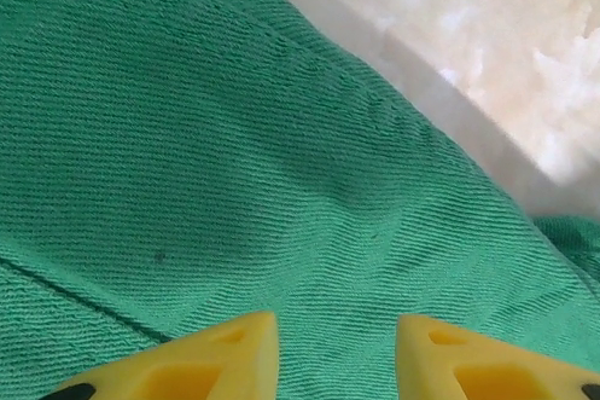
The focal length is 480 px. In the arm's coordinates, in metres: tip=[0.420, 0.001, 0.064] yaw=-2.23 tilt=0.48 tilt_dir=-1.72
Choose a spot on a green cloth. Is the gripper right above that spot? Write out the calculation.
Green cloth: at (179, 163)
Where the gripper would land: (283, 267)
Gap right in the picture ≈ -0.023 m
Gap up in the picture ≈ 0.029 m
Picture right, in the arm's axes = (cos(yaw), sin(yaw)) = (cos(-2.23), sin(-2.23)) = (-0.612, -0.790)
Picture up, in the arm's axes = (-sin(yaw), cos(yaw)) = (0.790, -0.612)
Move = gap right × picture right + gap up × picture up = -0.023 × (-0.612, -0.790) + 0.029 × (0.790, -0.612) = (0.037, 0.000) m
Target = tip + move = (0.420, 0.001) + (0.037, 0.000) = (0.457, 0.001) m
Distance to move = √(0.037² + 0.000²) = 0.037 m
Lined up (within 0.02 m)? 0.037 ≥ 0.02, so no
